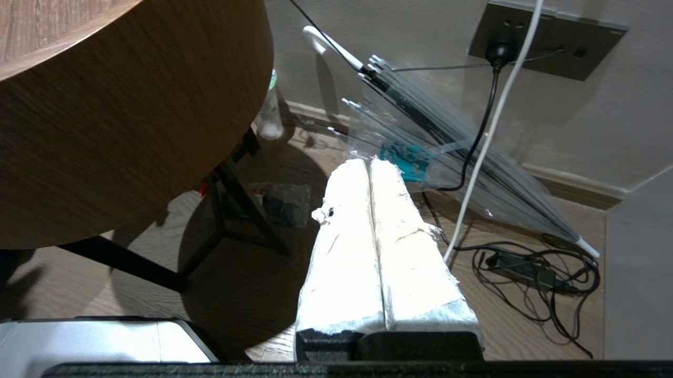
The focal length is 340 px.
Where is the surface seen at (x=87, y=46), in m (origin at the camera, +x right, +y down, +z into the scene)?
(-0.123, -0.072, 0.165)

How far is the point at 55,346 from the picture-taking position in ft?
1.399

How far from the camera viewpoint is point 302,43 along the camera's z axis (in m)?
0.630

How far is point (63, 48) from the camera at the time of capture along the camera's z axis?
0.160 meters

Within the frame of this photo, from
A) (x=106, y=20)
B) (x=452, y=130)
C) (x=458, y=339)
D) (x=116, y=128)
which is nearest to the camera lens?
(x=458, y=339)

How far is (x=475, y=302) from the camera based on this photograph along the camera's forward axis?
2.208 feet

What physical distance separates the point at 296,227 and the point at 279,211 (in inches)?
2.26

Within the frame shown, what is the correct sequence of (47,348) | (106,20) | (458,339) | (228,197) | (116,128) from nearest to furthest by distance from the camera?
(458,339), (106,20), (116,128), (47,348), (228,197)

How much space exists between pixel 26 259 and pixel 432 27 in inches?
36.96

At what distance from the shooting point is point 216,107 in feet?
0.870

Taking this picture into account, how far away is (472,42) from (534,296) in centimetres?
50.2

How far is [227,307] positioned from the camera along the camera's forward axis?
67.4cm

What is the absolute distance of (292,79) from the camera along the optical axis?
2.415ft

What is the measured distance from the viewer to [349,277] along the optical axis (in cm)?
7.5

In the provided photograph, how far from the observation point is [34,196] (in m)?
0.216

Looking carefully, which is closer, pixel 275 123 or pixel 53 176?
pixel 53 176

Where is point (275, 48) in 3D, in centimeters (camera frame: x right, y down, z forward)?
(-12.2, -28.7, 66.6)

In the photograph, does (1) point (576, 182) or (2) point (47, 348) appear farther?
(1) point (576, 182)

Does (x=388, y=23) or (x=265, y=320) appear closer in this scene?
(x=388, y=23)

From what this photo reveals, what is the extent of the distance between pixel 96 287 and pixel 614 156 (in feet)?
3.450

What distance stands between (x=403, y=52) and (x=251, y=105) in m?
0.350

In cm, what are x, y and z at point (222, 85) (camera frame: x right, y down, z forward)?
(-8.8, -8.2, 25.8)

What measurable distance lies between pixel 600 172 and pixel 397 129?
41.5 cm
